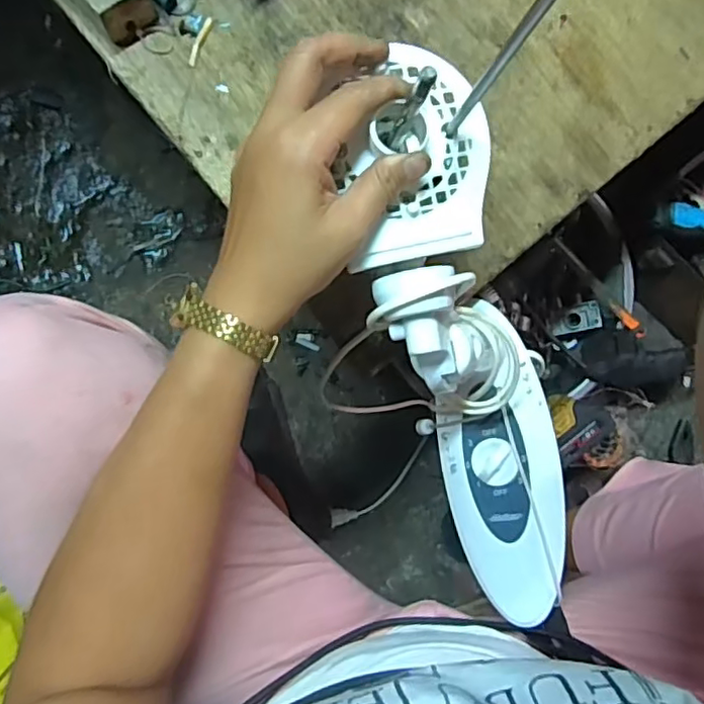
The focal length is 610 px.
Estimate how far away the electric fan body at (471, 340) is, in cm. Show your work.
Edges: (390, 42), (524, 627)
Physical size ~ 40.1 cm
Size in pixels = sqrt((524 - 390)**2 + (627 - 42)**2) = 600 px
Depth = focal length * physical size / size in pixels = 610 * 40.1 / 600 = 40.8 cm
